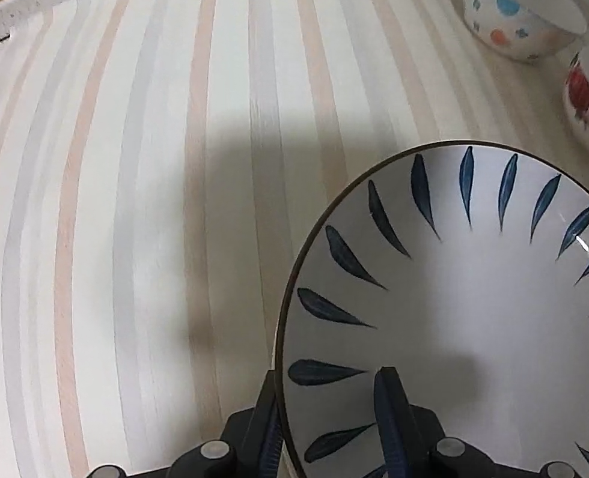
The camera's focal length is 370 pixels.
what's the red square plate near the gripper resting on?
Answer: the plate is round and white, and it's on a striped surface
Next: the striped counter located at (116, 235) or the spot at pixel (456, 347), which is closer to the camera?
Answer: spot at pixel (456, 347)
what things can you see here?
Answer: a plate, parts of two bowls or cups, a striped surface and black gripper fingers
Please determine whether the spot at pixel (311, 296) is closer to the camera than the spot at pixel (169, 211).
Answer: yes
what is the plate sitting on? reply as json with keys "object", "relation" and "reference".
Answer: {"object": "plate", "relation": "on", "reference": "striped surface"}
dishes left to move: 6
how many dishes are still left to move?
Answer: 6 dishes
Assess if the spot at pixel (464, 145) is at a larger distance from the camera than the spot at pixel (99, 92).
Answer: no
